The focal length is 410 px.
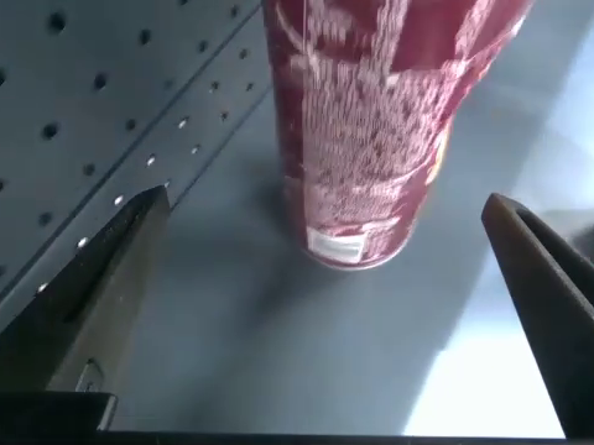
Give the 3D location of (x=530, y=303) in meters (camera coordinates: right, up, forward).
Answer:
(0.057, -0.020, 0.099)

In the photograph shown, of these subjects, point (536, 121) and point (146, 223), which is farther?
point (536, 121)

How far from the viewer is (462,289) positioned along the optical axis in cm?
20.3

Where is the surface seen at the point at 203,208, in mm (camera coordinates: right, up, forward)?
(-51, 8, 224)

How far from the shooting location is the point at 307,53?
10.1 cm

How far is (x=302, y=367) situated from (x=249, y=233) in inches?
2.91

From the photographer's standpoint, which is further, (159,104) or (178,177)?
(178,177)

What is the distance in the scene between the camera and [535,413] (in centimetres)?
17.9

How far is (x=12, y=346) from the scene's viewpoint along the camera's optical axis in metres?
0.071

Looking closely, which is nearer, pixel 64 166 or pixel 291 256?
pixel 64 166

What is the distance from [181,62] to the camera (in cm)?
17.5

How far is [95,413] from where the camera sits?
6.0 cm

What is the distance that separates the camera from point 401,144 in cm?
12.0

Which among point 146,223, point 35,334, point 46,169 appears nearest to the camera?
point 35,334

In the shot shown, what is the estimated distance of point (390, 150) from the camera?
121mm

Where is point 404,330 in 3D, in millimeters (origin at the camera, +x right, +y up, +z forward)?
(51, -52, 195)

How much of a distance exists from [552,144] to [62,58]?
25.3 centimetres

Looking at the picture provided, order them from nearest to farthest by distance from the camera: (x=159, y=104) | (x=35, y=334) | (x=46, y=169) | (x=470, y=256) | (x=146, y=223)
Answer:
(x=35, y=334)
(x=146, y=223)
(x=46, y=169)
(x=159, y=104)
(x=470, y=256)

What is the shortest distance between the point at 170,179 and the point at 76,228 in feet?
0.179

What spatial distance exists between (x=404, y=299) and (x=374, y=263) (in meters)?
0.028

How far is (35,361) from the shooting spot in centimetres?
6.8

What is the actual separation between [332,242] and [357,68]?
88mm

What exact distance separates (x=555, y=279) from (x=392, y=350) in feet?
0.374
